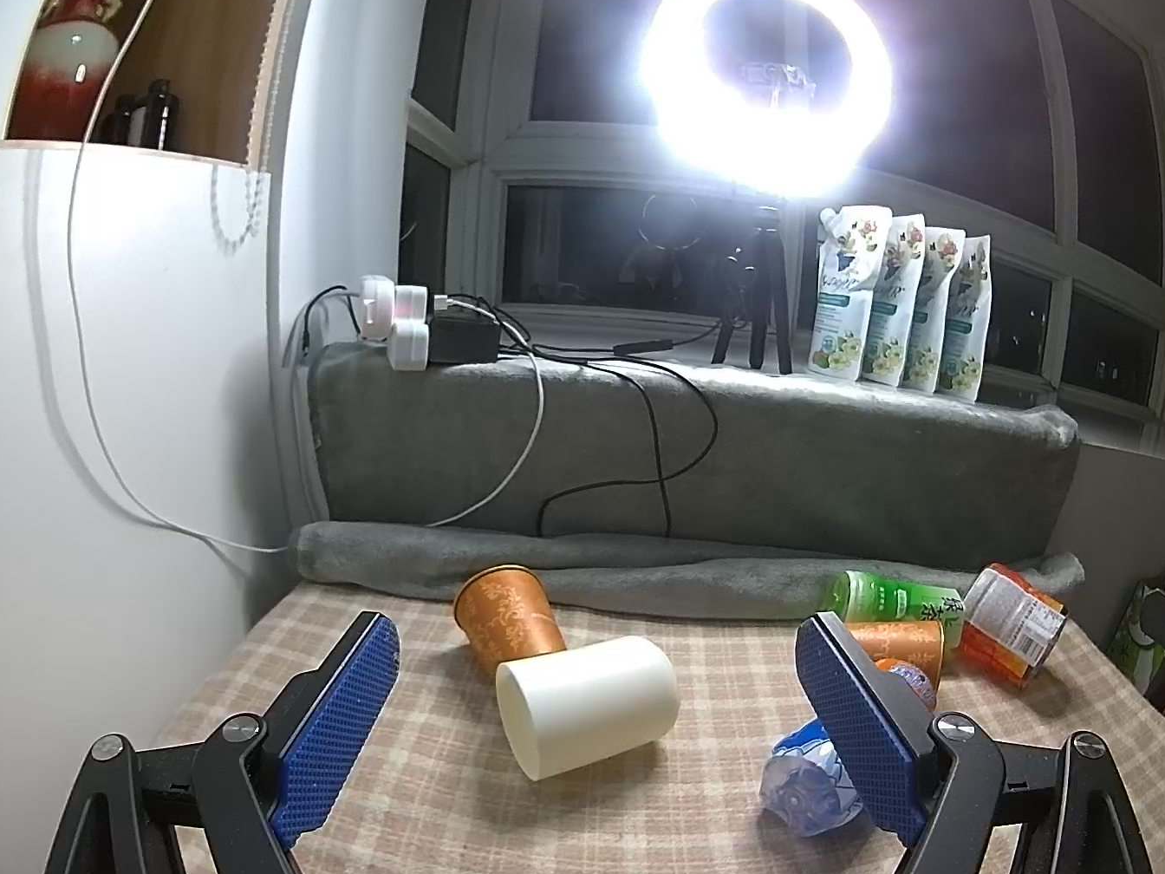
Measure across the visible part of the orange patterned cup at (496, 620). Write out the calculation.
Physical size ≈ 6.5 cm
Edge pixels: (464, 633), (549, 600)
Apparent size = √((549 - 464)² + (633 - 600)²) = 91 px
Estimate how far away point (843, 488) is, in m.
0.459
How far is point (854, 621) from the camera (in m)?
0.377
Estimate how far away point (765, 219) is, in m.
0.491
